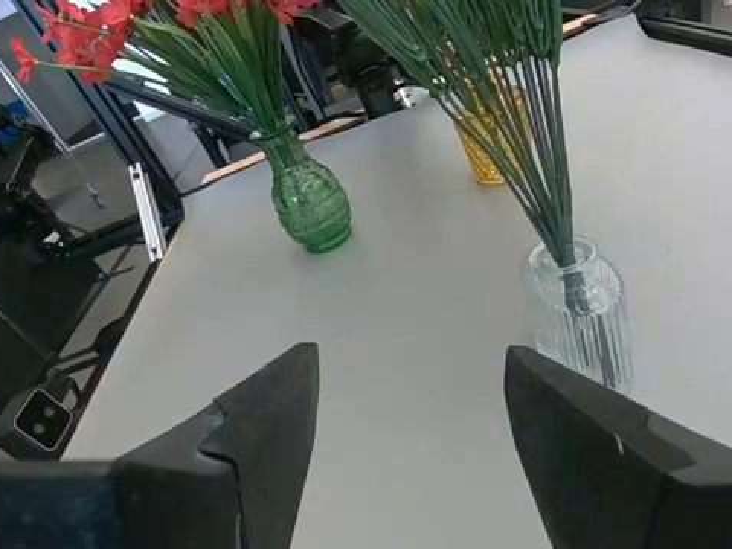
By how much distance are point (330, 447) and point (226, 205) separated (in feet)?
1.651

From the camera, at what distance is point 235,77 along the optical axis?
0.414 metres

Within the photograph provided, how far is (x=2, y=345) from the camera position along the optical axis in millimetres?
2277

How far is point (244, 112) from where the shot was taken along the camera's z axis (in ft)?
1.456

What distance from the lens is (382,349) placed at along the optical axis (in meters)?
0.373

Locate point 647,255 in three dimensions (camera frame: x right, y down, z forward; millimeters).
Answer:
(198, -13, 344)

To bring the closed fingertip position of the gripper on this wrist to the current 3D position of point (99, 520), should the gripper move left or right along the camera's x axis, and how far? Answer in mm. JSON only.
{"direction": "left", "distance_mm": 31}

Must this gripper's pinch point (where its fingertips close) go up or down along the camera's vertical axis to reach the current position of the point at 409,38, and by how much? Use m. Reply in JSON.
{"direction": "up", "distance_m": 0.125}

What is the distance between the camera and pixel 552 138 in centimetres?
22.3

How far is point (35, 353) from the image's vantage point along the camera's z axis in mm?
2420

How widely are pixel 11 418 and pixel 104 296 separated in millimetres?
2774

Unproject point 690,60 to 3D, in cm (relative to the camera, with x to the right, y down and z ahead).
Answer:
(35.8, -23.6, 53.7)

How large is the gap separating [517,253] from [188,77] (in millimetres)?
315

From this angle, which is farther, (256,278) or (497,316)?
(256,278)

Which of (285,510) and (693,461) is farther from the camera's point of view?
(285,510)

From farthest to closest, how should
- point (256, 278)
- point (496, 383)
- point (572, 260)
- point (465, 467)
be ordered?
1. point (256, 278)
2. point (496, 383)
3. point (465, 467)
4. point (572, 260)

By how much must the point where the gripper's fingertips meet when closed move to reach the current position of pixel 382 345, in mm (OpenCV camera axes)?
(1, 35, 269)

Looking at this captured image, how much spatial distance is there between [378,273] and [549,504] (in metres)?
0.369

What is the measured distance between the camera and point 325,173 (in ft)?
1.610

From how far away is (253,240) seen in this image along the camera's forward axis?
60.7cm

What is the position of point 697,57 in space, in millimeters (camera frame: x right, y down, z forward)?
(366, -240, 537)

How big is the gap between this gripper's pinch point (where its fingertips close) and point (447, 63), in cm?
16.0

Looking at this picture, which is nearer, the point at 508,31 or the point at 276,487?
the point at 276,487

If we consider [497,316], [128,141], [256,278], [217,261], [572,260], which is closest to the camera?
[572,260]

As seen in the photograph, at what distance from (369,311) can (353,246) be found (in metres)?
0.111

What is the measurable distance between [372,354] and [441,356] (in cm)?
5.5

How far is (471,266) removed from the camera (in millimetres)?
410
